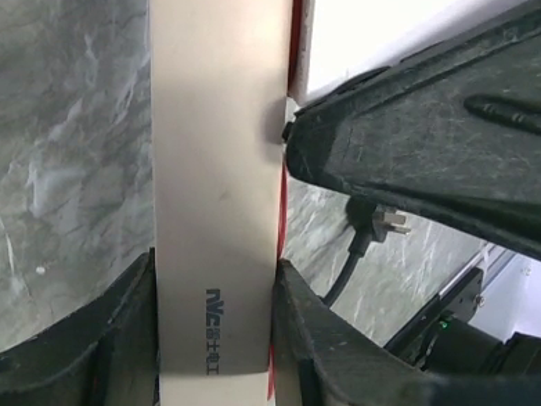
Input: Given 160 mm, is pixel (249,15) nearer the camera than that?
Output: Yes.
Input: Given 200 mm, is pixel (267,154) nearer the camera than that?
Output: Yes.
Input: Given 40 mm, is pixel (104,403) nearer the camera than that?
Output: No.
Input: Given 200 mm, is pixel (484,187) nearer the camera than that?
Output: Yes.
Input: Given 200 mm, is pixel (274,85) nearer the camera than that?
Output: Yes.
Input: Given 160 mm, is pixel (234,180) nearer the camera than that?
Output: Yes.
